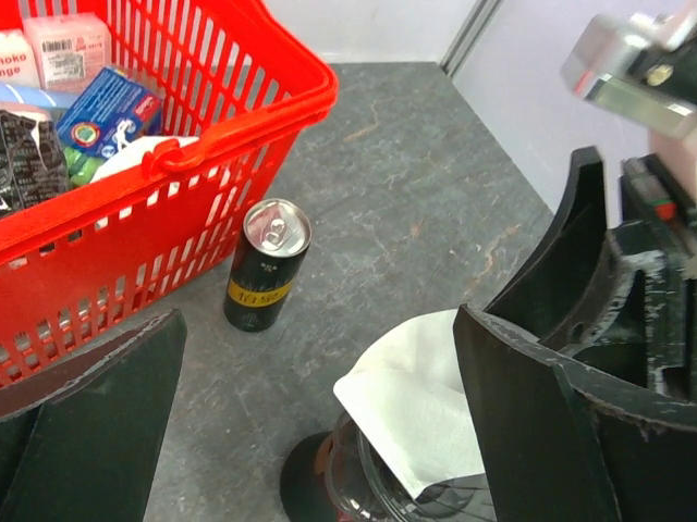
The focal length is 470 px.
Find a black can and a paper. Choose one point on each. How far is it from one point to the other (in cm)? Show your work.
Black can: at (274, 238), depth ~ 36.0 cm
Paper: at (400, 394), depth ~ 21.9 cm
Gap across the image ~ 10.8 cm
Depth gap = 36.0 - 21.9 = 14.1 cm
Distance = sqrt(gap across the image**2 + depth gap**2) = sqrt(10.8**2 + 14.1**2) = 17.8 cm
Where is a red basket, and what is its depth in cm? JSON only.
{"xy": [27, 285], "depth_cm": 26.5}
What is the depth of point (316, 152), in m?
0.640
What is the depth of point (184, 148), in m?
0.259
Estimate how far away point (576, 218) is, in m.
0.217
